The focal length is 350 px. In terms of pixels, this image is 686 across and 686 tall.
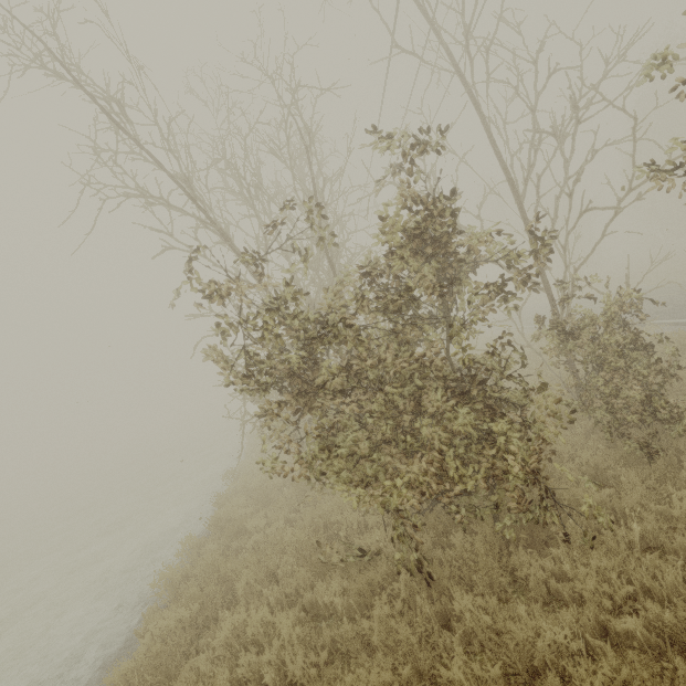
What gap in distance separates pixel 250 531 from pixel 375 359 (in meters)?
5.88

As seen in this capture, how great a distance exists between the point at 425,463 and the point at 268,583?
404 centimetres

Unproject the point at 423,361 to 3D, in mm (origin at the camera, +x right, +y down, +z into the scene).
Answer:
(1050, 248, 4623)

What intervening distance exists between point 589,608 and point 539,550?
52.7 inches

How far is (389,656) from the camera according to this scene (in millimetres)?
3994

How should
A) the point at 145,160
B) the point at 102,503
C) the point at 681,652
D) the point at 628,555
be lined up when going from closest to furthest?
the point at 681,652
the point at 628,555
the point at 145,160
the point at 102,503

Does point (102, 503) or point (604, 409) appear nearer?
point (604, 409)

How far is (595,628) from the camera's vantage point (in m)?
3.62

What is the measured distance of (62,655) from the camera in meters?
7.18

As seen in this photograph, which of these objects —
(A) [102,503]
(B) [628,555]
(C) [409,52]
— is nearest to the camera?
(B) [628,555]

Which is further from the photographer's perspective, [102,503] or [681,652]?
[102,503]

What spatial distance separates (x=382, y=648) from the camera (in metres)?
3.81

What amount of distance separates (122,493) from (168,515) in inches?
381

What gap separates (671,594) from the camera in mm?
3684

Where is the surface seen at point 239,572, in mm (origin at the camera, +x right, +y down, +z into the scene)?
(-1911, 4221, 6475)

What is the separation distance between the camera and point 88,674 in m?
6.15

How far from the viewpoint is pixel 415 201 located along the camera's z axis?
404cm

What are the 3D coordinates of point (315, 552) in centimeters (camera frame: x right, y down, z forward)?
(-52, 393, 661)

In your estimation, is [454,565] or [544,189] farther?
[544,189]

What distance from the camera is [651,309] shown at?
15.2 metres

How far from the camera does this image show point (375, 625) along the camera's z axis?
4.13m

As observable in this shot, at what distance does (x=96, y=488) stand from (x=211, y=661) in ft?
84.5
